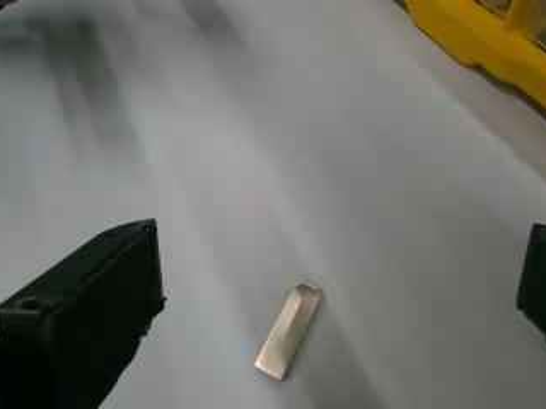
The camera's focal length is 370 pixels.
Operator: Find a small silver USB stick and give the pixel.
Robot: x=289, y=333
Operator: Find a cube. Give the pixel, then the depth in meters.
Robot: Not in frame
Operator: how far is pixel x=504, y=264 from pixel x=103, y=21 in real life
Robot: 0.316 m
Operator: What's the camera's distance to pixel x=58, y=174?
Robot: 0.218 m
